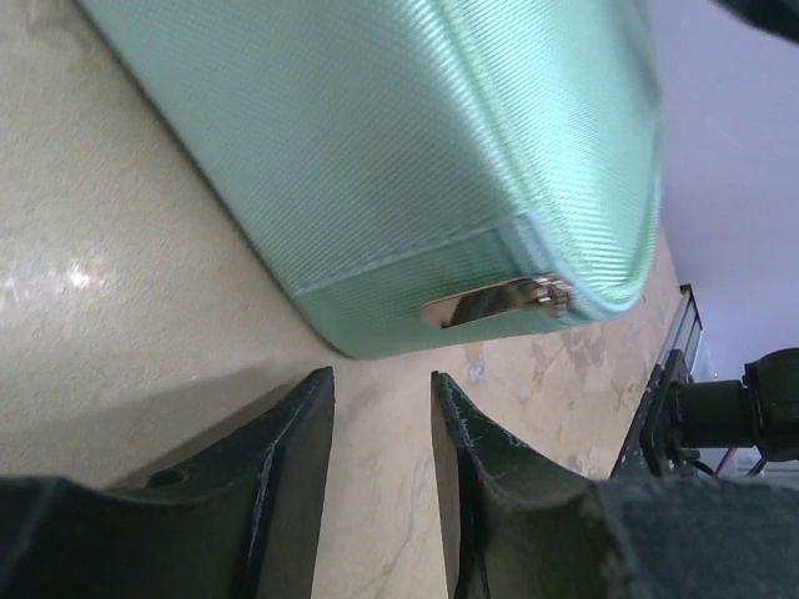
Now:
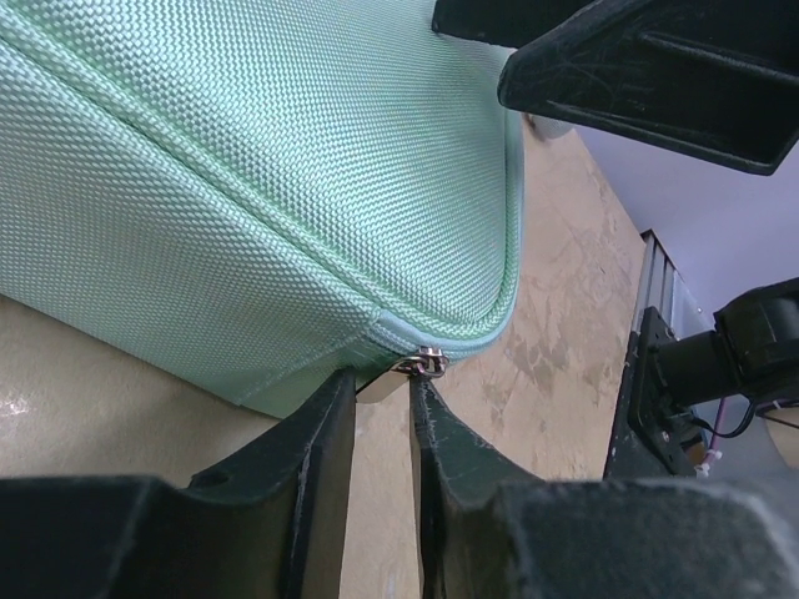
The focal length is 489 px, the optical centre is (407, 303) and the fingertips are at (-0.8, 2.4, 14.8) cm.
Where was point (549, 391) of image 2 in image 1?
[583, 377]
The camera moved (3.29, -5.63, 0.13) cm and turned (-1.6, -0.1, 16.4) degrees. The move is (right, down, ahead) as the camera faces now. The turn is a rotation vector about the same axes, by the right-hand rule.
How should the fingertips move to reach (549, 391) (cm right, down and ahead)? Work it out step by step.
Same point in image 1: (583, 377)
Lens distortion: small
Corrected for the turn = (583, 377) rotated by (1.6, 0.1, -16.4) degrees = (595, 311)
Shift in y = 311 - 391 = -80 px
Pixels from centre = 311 - 303 = 8 px
Depth = (focal length * move down - pixels from centre * move ahead) / shift = (489 * (-5.63) - 8 * 0.13) / (-80) = (-2753.07 - 1.04) / (-80) = -2754.11 / (-80) = 34.4 cm
Right of the camera = (x - centre x) * depth / focal length = (549 - 407) * 34.4 / 489 = 10.0 cm
Down from the camera = (y - centre y) * depth / focal length = (391 - 303) * 34.4 / 489 = 6.2 cm
From the fingertips = (right, down, depth) - fingertips = (10.0, 6.2, 34.4) - (-0.8, 2.4, 14.8) = (10.8, 3.8, 19.6) cm
Would closing now pinch that exact spot? no
